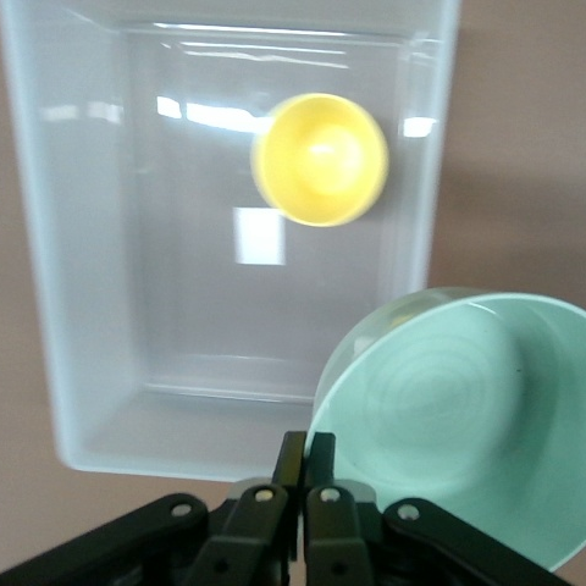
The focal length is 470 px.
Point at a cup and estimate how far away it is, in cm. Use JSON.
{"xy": [319, 160], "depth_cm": 33.9}
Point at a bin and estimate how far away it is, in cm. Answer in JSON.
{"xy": [79, 307], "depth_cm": 33.8}
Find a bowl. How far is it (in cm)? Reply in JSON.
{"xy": [481, 416], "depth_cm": 19.2}
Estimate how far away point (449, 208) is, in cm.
37.0
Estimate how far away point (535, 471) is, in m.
0.18
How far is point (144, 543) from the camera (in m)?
0.10
